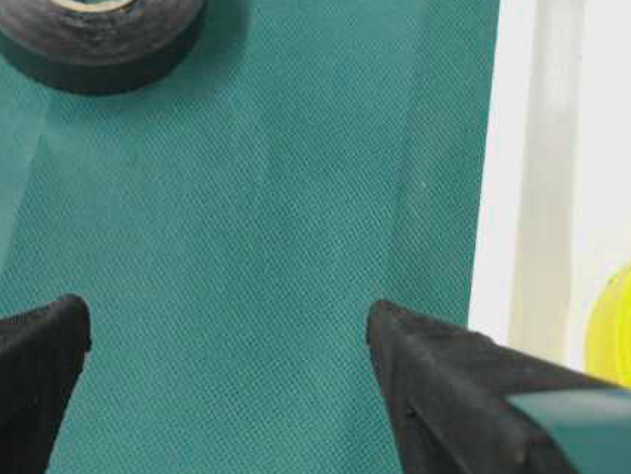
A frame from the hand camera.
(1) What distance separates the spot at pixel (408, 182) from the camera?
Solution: About 29.5 centimetres.
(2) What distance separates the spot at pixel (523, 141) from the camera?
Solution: About 25.6 centimetres.
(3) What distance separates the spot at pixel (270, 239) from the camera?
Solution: About 28.0 centimetres.
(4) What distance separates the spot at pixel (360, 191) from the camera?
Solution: About 29.1 centimetres.
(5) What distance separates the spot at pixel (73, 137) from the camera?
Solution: About 28.0 centimetres.
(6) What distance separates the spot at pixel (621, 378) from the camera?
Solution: About 26.4 centimetres.
